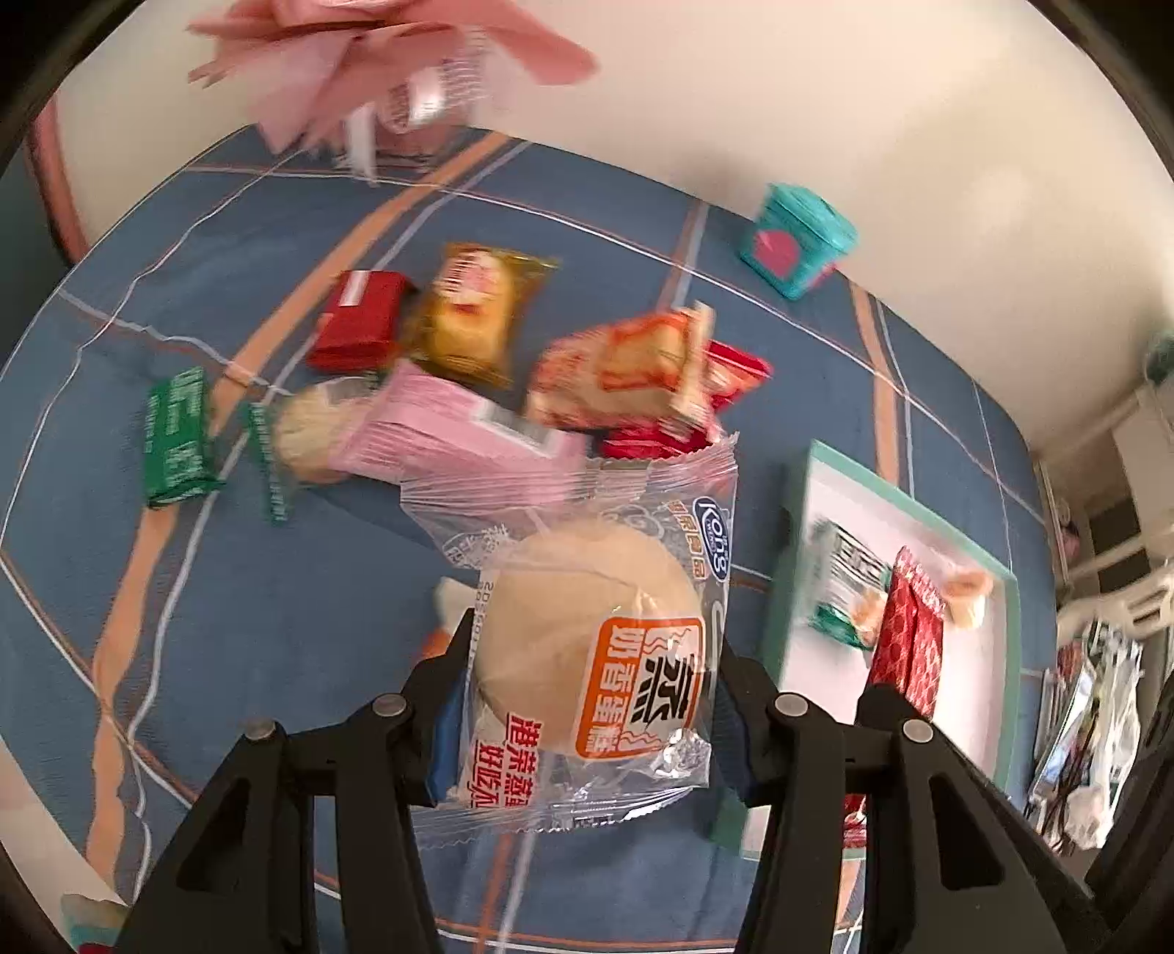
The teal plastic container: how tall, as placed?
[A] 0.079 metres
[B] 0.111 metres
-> [A]
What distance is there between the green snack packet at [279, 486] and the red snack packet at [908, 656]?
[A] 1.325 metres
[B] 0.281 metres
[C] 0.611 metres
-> [B]
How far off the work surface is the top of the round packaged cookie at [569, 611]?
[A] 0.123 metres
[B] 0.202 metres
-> [A]
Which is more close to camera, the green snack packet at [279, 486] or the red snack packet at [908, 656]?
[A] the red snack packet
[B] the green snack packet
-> [A]
